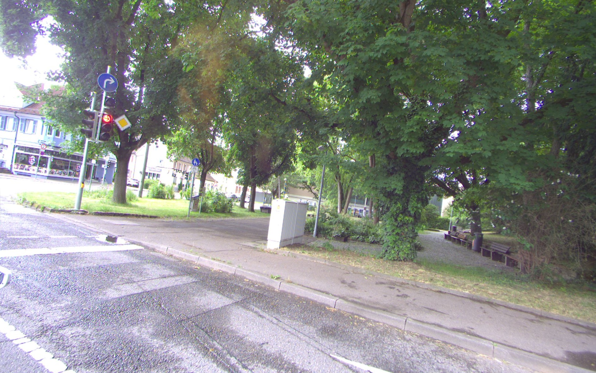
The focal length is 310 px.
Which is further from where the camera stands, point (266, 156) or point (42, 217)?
point (266, 156)

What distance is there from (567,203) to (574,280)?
3.04 m

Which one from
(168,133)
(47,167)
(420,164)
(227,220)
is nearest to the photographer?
(420,164)

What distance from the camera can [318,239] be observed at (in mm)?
13591

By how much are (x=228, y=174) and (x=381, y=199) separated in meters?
26.6

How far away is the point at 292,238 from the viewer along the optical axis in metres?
9.25

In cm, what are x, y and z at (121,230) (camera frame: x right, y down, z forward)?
(-499, 95, 857)

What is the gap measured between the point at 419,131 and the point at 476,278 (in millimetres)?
4455

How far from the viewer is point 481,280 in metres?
7.90

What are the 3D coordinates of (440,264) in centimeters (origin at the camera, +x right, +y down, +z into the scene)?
(444, 213, 967)

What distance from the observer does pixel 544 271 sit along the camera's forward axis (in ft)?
24.1

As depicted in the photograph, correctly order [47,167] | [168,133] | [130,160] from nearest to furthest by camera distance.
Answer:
[168,133] < [130,160] < [47,167]

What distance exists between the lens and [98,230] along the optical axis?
8190mm

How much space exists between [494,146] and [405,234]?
131 inches

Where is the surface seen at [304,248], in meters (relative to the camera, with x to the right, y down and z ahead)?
(0.13, 1.50, 8.87)

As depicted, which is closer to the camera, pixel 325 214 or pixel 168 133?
pixel 168 133

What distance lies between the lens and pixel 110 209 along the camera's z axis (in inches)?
498

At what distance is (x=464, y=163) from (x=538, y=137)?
155cm

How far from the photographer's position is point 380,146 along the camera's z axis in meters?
7.28

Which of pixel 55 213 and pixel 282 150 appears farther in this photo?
pixel 282 150

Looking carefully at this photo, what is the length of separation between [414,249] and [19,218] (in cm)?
1072

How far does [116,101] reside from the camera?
15.0 meters

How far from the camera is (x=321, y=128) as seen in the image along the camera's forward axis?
9.38m
